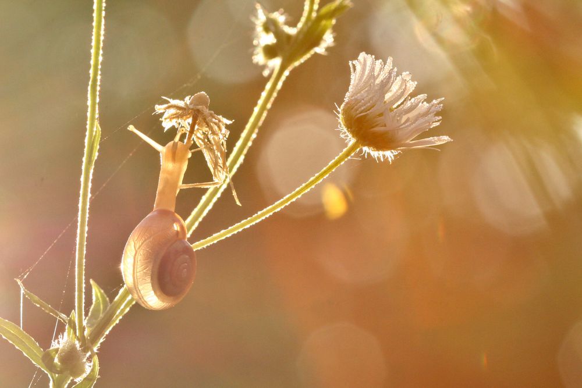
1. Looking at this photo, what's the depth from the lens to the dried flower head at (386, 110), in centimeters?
12.1 centimeters
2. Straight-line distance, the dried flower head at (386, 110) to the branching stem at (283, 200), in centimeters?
2.5 centimeters
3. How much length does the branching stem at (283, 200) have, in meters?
0.025 meters
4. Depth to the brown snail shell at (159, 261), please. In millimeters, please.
95 millimeters
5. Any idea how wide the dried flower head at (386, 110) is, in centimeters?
1.7 centimeters
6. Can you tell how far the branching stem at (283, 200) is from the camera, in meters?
0.106 meters
